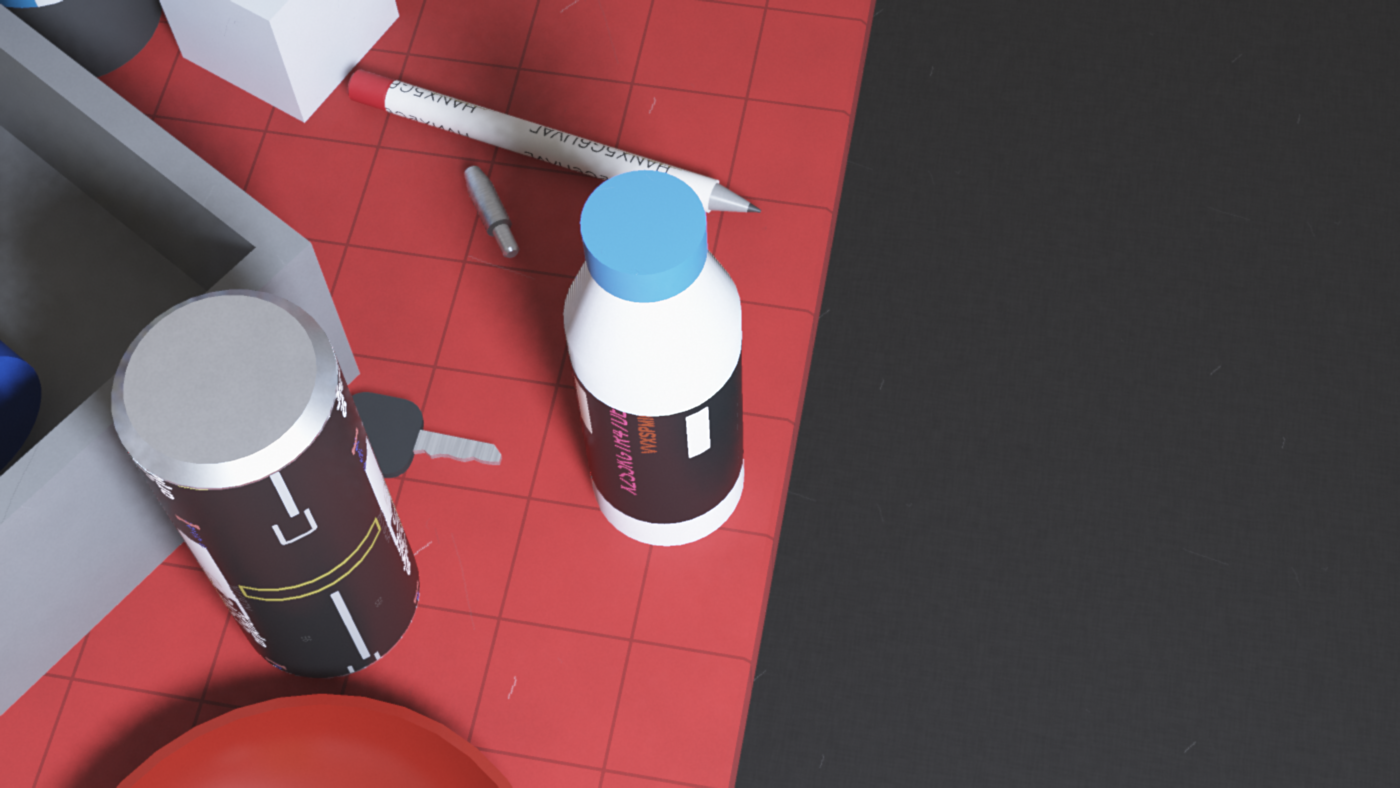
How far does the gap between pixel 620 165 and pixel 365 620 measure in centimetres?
17.9

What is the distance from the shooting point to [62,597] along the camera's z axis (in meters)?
0.55

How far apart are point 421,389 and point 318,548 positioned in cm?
12.5

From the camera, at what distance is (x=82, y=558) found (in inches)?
21.30

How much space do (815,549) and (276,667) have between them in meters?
0.76

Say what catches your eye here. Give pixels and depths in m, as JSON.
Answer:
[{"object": "key", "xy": [408, 437], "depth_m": 0.590}, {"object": "bottle", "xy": [656, 361], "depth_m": 0.484}]

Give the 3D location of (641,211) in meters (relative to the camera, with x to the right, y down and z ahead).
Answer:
(-0.014, -0.044, 0.465)

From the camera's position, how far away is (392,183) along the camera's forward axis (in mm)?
639

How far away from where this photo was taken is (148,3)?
26.10 inches

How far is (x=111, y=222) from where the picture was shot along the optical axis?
0.63 metres

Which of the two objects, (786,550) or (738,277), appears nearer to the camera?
(738,277)

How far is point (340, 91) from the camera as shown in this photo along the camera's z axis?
0.66m

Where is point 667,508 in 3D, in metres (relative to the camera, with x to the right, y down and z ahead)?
(-0.009, 0.033, 0.552)

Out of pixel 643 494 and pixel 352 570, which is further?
pixel 643 494

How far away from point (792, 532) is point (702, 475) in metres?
0.76

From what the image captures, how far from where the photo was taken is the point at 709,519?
22.36 inches

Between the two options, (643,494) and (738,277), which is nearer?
(643,494)

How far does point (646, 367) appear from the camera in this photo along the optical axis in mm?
485
